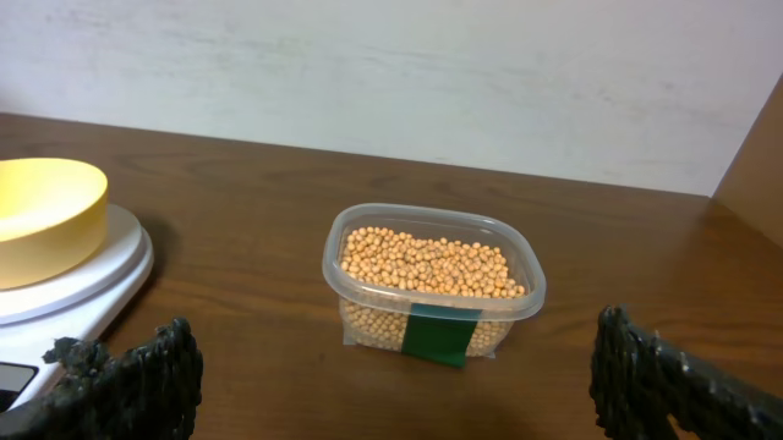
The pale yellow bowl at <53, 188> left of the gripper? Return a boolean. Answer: true
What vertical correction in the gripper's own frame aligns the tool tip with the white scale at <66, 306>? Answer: down by 9.2 cm
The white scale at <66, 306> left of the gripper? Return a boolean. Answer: true
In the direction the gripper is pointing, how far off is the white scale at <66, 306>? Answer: 14.1 cm
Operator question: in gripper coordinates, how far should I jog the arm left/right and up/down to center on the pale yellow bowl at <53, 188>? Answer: left by 27.1 cm, then down by 3.9 cm
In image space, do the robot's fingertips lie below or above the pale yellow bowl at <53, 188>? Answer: below
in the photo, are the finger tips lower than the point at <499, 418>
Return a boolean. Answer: false
